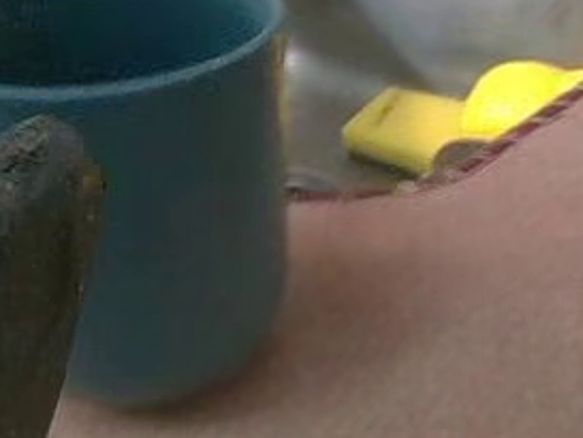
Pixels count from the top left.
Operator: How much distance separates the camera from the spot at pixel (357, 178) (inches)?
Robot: Approximately 24 inches.
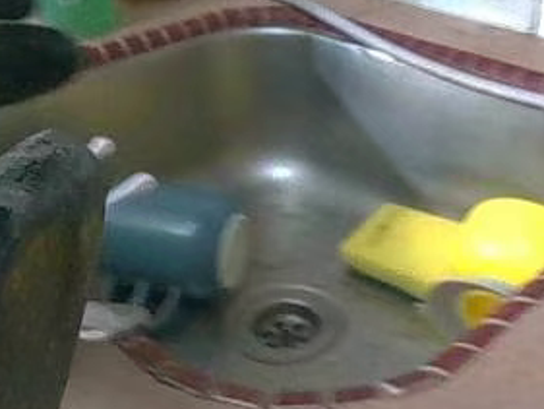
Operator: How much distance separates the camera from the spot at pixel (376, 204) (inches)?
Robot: Approximately 26 inches.
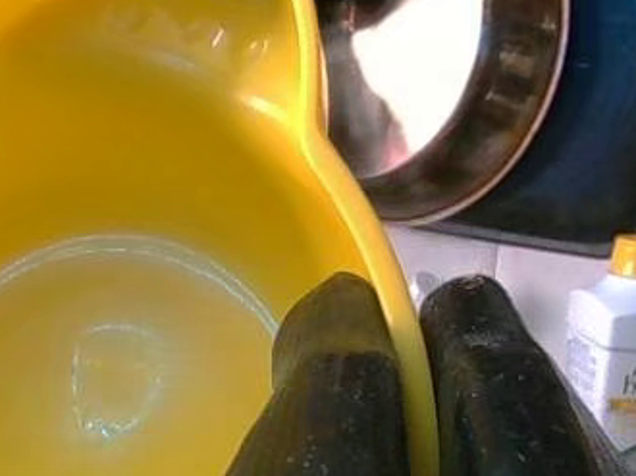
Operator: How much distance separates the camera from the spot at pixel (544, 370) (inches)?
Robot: Approximately 3 inches.
